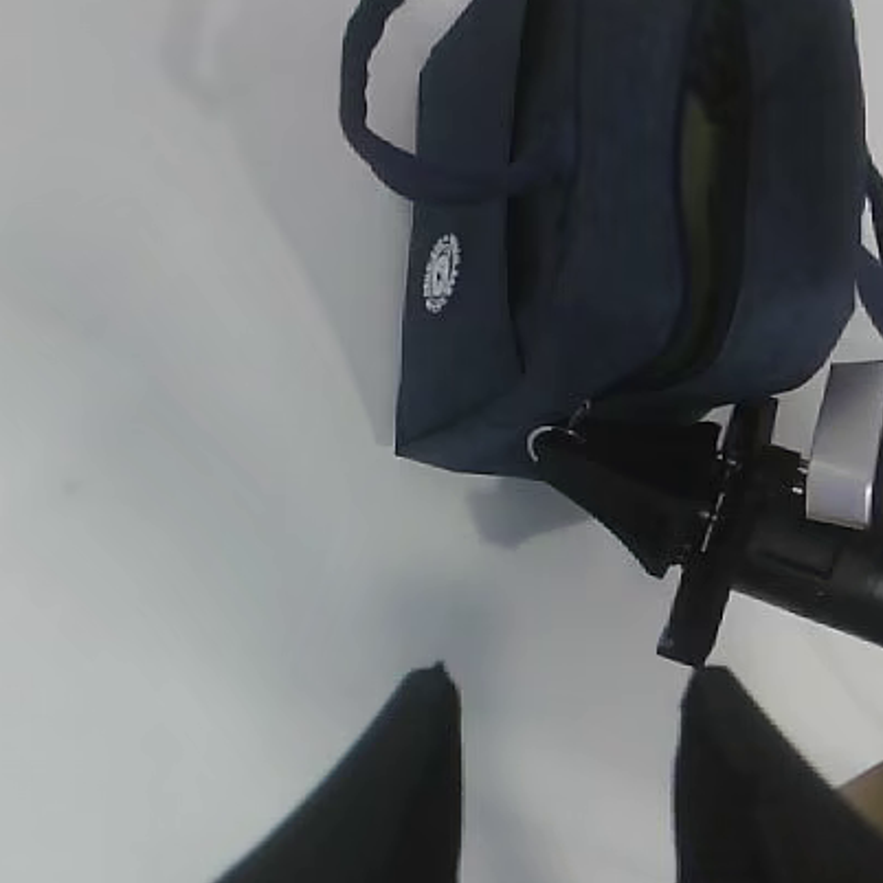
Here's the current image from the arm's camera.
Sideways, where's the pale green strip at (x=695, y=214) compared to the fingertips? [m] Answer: Right: 0.037 meters.
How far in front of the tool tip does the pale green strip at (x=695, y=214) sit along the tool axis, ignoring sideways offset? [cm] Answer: 20.9 centimeters.
